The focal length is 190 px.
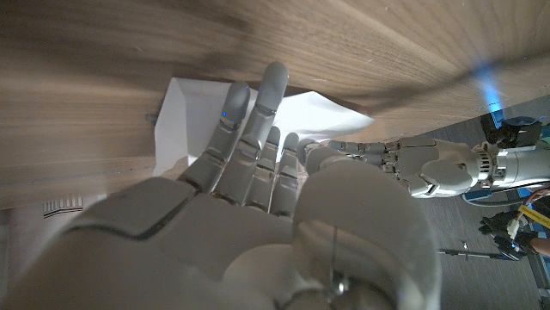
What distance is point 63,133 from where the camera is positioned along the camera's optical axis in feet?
0.547

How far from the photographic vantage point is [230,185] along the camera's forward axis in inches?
3.91

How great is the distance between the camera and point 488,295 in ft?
5.105

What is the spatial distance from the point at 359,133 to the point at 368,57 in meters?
0.363

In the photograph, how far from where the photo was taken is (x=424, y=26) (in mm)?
137

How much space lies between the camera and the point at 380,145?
31.7 centimetres

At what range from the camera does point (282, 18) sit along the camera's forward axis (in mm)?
104

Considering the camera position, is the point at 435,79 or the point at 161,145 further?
the point at 435,79

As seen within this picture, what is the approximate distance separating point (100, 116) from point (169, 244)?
0.160 m

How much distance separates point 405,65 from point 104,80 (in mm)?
248

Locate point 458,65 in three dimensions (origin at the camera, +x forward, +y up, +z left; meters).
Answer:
(0.218, 0.102, -0.205)

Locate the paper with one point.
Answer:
[186,116]

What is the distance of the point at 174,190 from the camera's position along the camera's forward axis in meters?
0.070

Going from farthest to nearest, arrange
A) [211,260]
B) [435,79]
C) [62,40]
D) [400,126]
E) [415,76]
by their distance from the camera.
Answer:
[400,126]
[435,79]
[415,76]
[62,40]
[211,260]

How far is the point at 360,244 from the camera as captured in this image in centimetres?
5.0

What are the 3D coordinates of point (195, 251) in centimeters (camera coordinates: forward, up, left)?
(5.7, -2.4, 2.5)

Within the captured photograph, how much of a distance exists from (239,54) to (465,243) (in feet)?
7.625

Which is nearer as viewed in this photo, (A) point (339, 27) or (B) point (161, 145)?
(A) point (339, 27)
